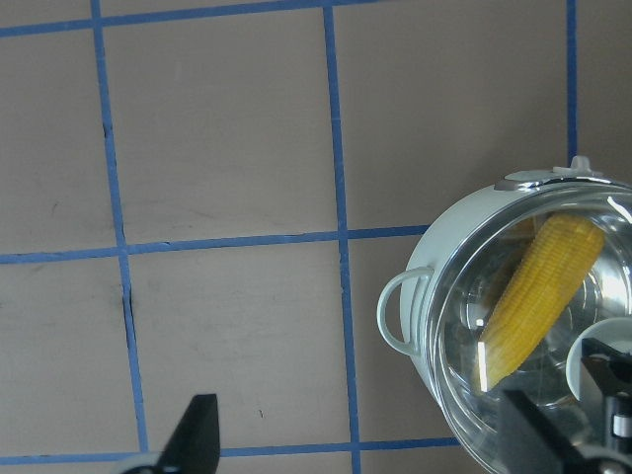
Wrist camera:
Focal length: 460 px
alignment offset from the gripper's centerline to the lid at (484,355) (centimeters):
13.8 to the right / 7.5 down
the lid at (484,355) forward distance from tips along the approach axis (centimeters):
24.7
